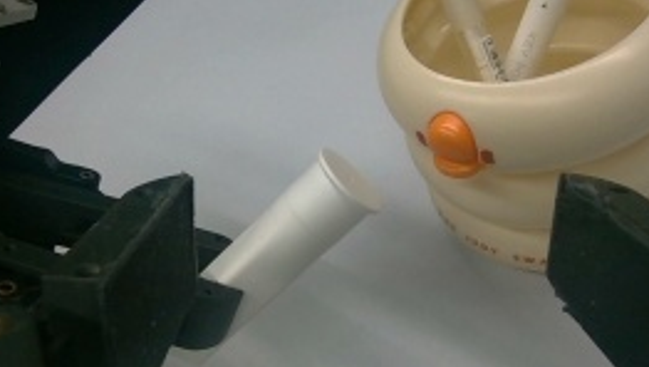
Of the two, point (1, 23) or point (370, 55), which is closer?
point (1, 23)

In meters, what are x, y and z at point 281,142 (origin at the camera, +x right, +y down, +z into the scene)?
(-0.026, -0.025, 0.327)

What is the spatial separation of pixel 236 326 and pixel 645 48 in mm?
148

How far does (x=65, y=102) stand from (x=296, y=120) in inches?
10.22

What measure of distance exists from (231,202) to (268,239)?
0.142 m

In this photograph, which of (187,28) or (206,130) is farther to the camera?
(187,28)

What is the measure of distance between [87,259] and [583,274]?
77 millimetres

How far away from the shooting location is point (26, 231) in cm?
18.9

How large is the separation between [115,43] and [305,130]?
28.7cm

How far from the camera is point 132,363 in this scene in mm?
73

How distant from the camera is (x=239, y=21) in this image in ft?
1.429

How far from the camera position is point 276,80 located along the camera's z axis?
367mm

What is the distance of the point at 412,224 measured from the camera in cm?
25.3

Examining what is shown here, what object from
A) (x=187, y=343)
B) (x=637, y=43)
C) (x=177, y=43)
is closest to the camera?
(x=637, y=43)

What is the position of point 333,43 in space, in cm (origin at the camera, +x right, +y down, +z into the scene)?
(0.6, -9.5, 36.4)

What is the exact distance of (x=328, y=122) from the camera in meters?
0.319

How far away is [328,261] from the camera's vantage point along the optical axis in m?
0.261

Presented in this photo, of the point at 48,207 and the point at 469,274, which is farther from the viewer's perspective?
the point at 469,274

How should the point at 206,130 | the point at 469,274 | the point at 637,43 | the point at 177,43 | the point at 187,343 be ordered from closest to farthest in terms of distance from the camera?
the point at 637,43
the point at 187,343
the point at 469,274
the point at 206,130
the point at 177,43

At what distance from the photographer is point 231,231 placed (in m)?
0.299

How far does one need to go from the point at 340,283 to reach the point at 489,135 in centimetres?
12.4

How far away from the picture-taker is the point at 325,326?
24.1cm

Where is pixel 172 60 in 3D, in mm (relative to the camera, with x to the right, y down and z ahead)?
(-126, -101, 442)
